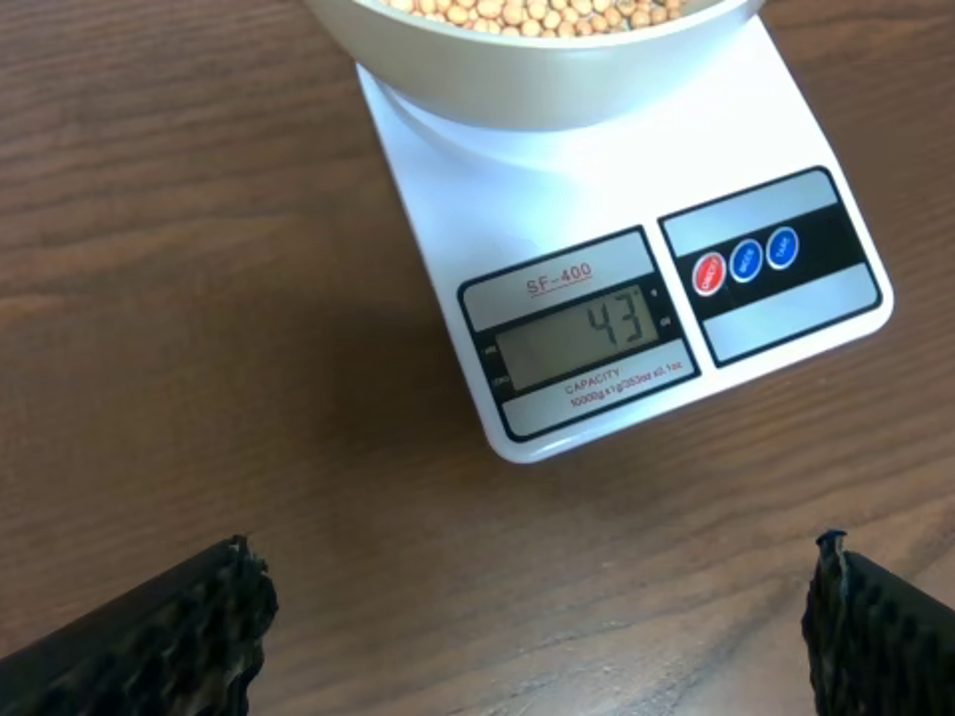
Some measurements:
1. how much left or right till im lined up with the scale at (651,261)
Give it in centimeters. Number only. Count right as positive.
4
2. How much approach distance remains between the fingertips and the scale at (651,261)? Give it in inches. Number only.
6
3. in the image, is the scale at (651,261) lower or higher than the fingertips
higher
